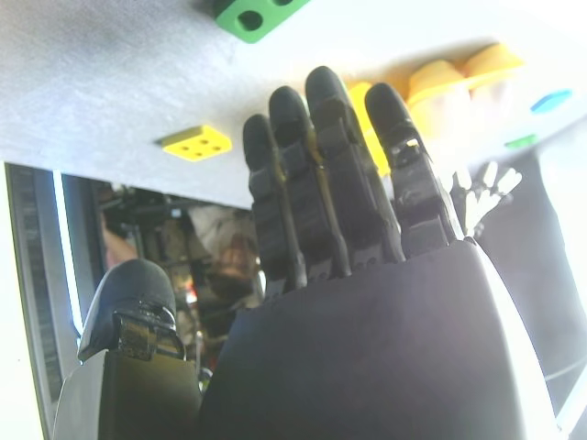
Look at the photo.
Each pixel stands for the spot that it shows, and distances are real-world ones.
Pixel (75, 34) lies at a distance from pixel (155, 115) of about 7.9 cm.
Pixel (191, 49) lies at a distance from pixel (515, 49) of about 23.8 cm.
Pixel (5, 247) lies at a distance from pixel (22, 34) of about 36.0 cm.
The offset in depth of pixel (5, 247) relative to pixel (515, 49) is 13.0 cm.
